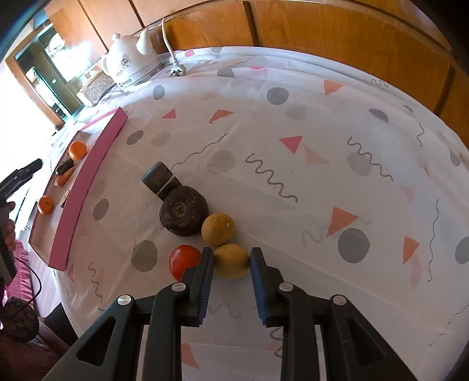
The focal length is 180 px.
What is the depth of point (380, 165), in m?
0.142
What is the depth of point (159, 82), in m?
0.266
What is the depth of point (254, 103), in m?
0.214
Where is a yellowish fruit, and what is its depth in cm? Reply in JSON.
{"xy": [231, 262], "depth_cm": 11.8}
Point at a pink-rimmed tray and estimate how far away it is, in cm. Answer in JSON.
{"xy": [88, 179], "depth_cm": 21.0}
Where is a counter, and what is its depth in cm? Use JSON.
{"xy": [293, 176], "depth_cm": 16.0}
